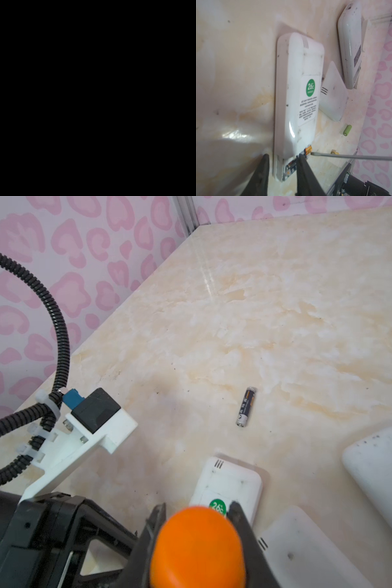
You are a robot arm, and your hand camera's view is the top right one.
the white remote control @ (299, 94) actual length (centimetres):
11.9
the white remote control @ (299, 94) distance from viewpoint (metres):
0.088
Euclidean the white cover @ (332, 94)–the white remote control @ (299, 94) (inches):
2.9
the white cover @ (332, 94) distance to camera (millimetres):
142
